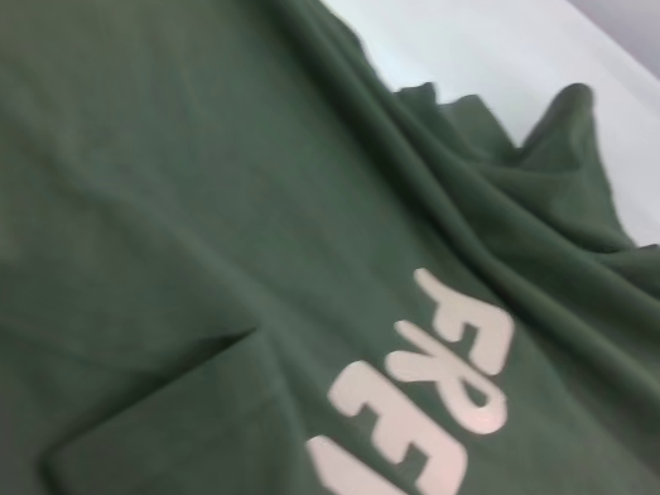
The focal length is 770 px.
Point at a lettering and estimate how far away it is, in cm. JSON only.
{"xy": [420, 429], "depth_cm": 26.7}
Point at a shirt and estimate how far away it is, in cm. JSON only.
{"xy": [106, 214], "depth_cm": 26.1}
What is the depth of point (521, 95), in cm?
50.3
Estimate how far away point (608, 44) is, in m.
0.66
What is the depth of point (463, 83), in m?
0.47
